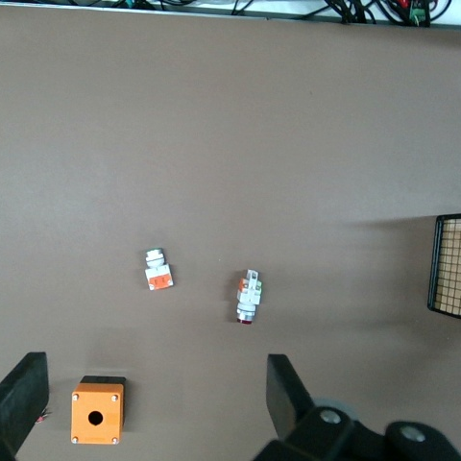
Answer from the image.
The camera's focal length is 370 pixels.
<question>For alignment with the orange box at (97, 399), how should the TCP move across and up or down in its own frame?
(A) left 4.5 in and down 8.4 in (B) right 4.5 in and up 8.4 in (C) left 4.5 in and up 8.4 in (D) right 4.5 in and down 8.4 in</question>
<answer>A</answer>
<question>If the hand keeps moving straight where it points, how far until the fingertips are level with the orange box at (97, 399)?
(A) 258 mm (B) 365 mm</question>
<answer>B</answer>
